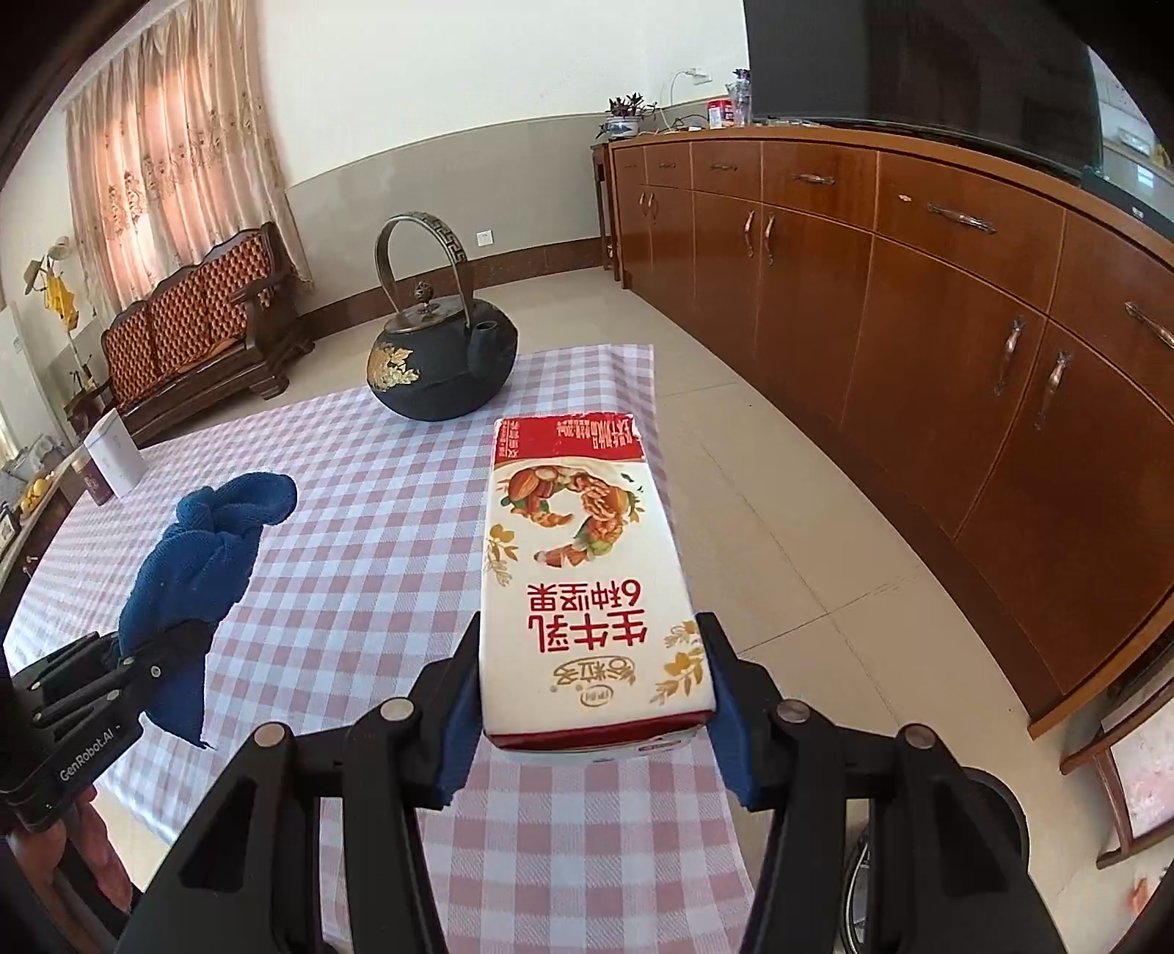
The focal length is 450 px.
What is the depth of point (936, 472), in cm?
64.9
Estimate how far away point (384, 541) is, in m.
0.291
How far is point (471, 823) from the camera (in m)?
0.156
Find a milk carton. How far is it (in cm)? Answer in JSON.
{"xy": [588, 580], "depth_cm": 10.5}
